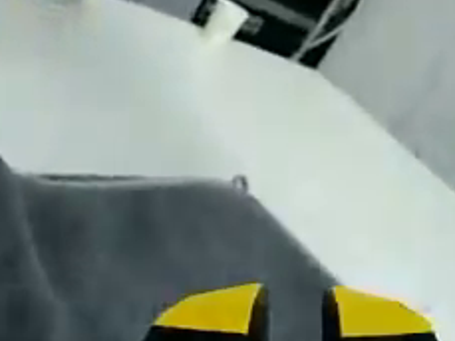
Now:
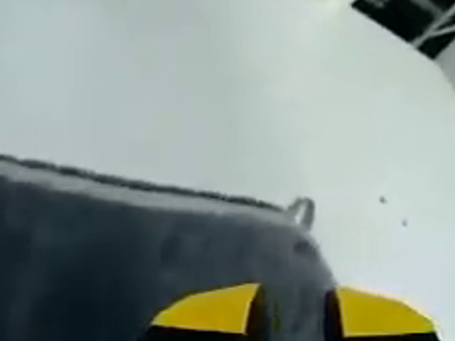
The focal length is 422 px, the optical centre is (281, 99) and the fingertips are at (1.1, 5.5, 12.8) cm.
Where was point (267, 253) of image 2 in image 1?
[239, 237]
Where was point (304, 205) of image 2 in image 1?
[240, 180]
